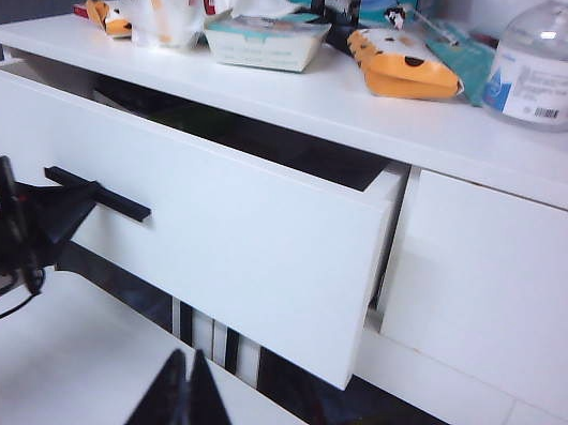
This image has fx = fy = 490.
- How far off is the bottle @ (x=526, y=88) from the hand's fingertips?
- 0.427 m
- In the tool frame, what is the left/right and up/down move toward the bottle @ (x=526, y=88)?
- 0.254 m to the right and 0.079 m down
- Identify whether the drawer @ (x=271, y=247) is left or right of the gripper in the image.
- right
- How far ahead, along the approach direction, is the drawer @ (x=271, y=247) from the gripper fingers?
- 0.266 m
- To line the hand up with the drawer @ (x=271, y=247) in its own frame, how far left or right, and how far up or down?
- 0.039 m to the right and 0.202 m down
